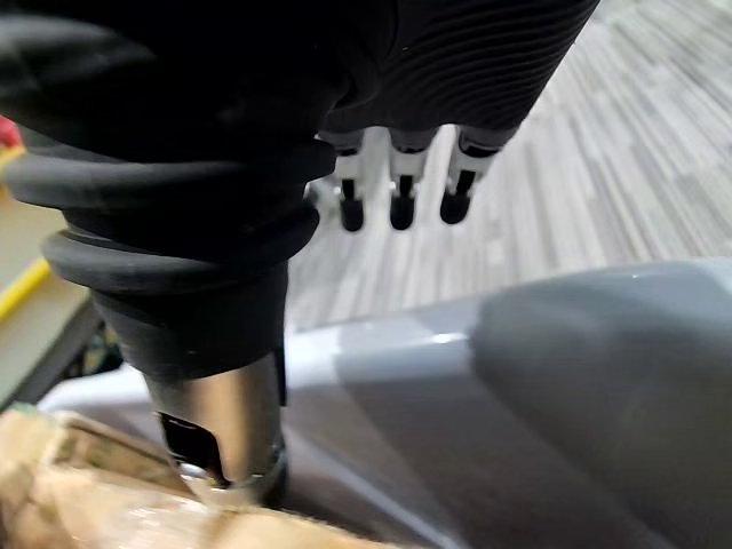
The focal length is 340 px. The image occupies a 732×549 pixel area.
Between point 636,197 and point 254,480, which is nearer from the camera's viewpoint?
point 254,480

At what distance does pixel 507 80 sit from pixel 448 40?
0.065ft

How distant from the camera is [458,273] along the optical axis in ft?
2.744

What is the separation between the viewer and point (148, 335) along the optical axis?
0.064 m

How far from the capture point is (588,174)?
816 millimetres

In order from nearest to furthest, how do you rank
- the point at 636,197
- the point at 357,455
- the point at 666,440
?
the point at 666,440 → the point at 357,455 → the point at 636,197

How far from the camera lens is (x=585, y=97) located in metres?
0.937

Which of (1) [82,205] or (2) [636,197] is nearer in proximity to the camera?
(1) [82,205]

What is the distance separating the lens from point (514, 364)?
85 millimetres

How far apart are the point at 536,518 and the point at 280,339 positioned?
88 millimetres

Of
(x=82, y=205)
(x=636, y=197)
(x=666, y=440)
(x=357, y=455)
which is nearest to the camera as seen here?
(x=82, y=205)

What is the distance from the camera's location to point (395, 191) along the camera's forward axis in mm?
170

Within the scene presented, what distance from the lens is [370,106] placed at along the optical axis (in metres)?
0.090

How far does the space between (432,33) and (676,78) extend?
1.183m

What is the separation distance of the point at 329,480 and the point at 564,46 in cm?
14.4

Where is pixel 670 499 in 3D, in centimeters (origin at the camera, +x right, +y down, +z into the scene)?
(7.3, 5.0, 7.9)

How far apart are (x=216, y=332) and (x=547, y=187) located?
3.136 ft

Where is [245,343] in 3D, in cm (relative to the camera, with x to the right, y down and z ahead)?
(-2.3, 1.1, 7.0)

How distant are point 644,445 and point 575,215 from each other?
0.840 metres

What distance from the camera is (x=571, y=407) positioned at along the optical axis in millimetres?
64

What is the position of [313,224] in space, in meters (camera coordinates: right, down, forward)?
(-0.009, -0.013, 0.073)

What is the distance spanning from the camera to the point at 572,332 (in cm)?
8.2

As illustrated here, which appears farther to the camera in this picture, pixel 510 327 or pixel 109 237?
pixel 510 327
